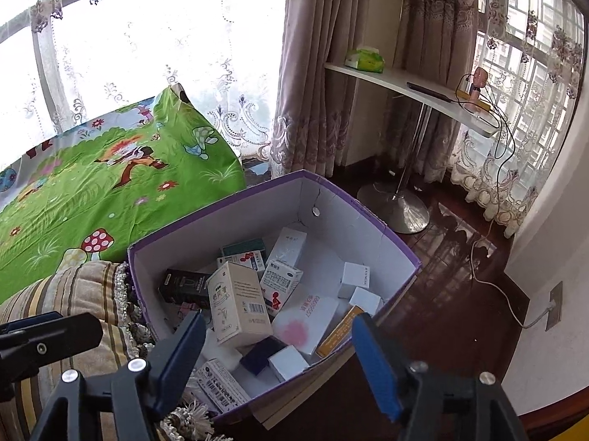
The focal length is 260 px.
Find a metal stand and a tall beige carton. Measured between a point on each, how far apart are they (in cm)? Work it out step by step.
Metal stand: at (416, 144), depth ≈ 97.9 cm
Tall beige carton: at (238, 304), depth ≈ 28.5 cm
Gap in the image plane ≈ 86.3 cm
Depth gap = 97.9 - 28.5 = 69.4 cm
Distance = sqrt(gap in the image plane^2 + depth gap^2) = sqrt(86.3^2 + 69.4^2) = 110.7 cm
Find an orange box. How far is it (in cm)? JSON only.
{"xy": [338, 331], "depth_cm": 29.4}
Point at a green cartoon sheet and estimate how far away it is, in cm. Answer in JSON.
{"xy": [90, 197], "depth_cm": 38.0}
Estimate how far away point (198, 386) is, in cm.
26.5
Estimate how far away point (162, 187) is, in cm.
38.6
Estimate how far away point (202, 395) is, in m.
0.255
